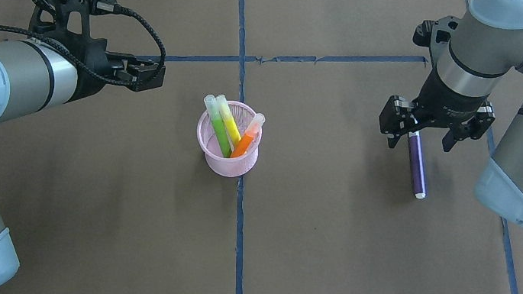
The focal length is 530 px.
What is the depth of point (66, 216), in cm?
79.8
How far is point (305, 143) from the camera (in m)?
0.849
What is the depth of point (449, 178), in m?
0.827
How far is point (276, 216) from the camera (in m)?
0.802
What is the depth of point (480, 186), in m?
0.569
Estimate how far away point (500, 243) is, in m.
0.793
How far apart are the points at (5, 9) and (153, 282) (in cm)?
53.9
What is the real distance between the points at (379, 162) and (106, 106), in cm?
44.4
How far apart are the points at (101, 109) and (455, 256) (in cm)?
59.1
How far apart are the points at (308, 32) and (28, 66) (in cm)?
52.8
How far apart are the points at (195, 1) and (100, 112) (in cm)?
25.5
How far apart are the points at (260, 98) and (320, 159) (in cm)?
13.9
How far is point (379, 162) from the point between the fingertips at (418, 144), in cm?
6.5
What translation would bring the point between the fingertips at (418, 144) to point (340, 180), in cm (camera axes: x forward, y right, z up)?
1.2, -11.7, -5.6
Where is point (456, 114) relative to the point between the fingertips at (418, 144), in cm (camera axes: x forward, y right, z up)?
-13.5, 0.8, 4.4
